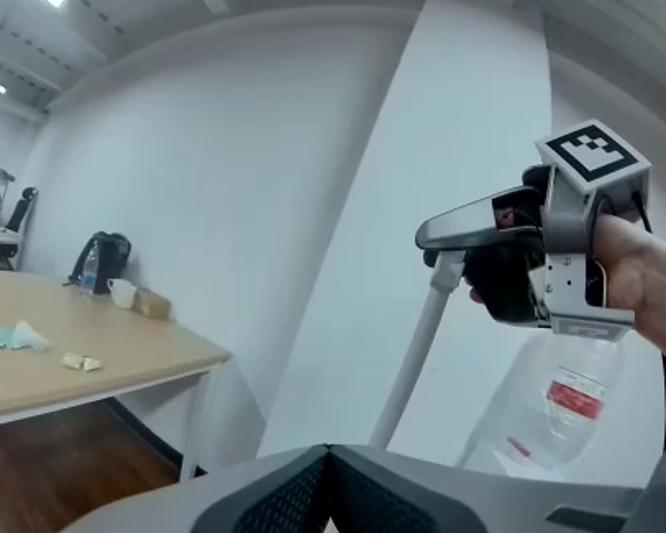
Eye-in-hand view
How far away from the viewer does point 220,164 sit?
=> 113 centimeters
If I drew a straight line from point 220,164 to point 387,181, how long would it be?
=> 86 centimeters
Does point 309,251 fall at a range of less than 150 centimeters from the camera?
=> yes
